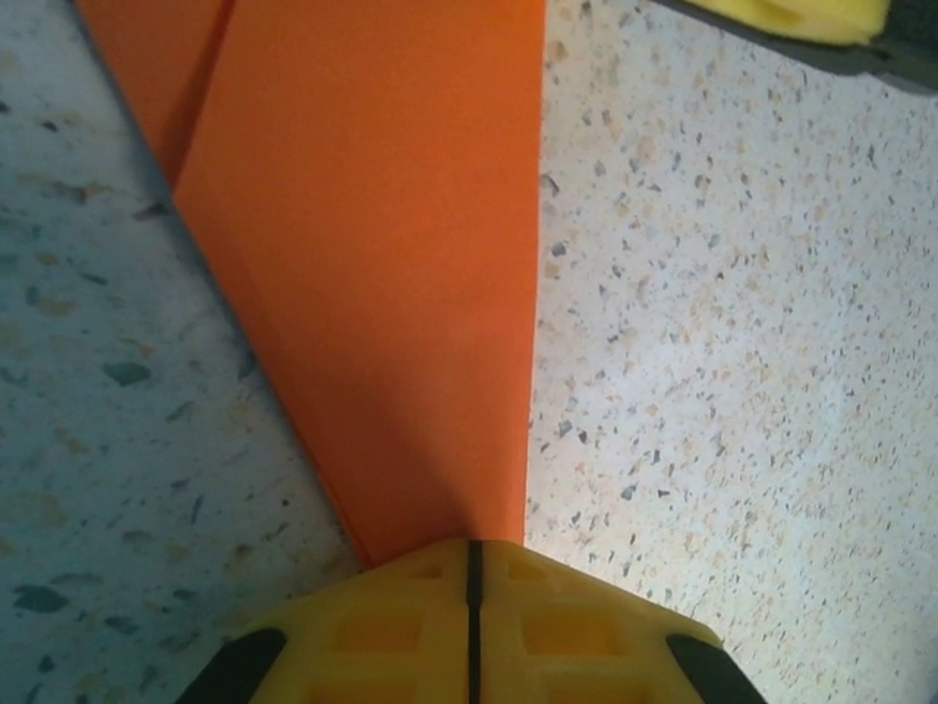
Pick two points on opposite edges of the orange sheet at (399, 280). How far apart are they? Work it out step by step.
Physical size ~ 4.4 cm
Opposite edges: (218, 276), (536, 284)
Size in pixels = sqrt((536 - 218)**2 + (284 - 276)**2) = 318 px
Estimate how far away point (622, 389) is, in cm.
11.0
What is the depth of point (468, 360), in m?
0.08
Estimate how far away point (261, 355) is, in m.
0.07
